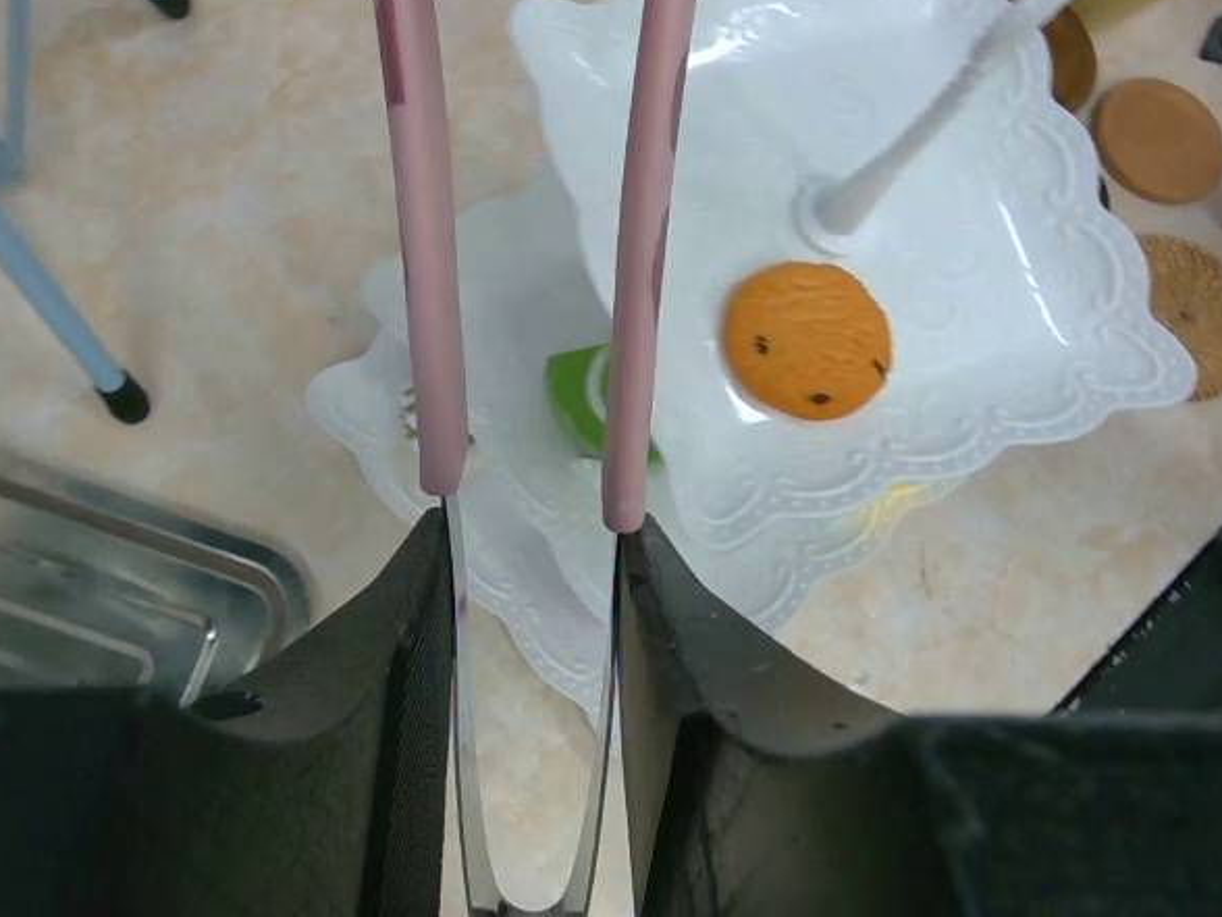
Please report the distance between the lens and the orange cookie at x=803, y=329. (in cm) 22.3
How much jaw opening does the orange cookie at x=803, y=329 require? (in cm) 4.3
